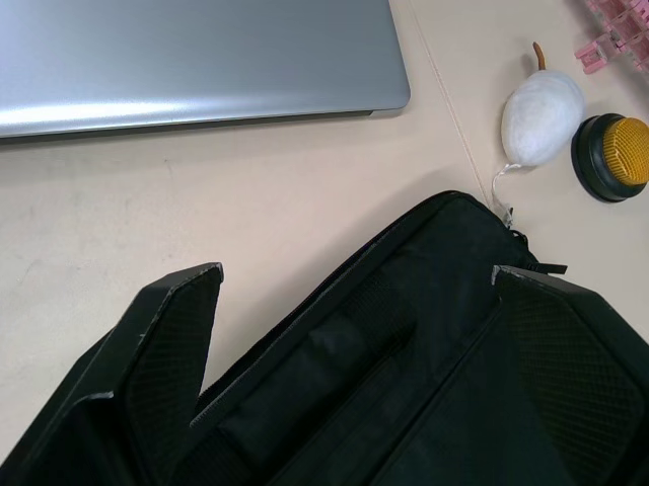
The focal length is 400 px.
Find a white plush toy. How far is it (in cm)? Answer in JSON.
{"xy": [544, 110], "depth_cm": 32.4}
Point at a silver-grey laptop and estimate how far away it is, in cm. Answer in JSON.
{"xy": [88, 65], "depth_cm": 20.7}
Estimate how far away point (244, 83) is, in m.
0.239
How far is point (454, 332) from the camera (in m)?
0.247
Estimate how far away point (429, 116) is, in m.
0.317
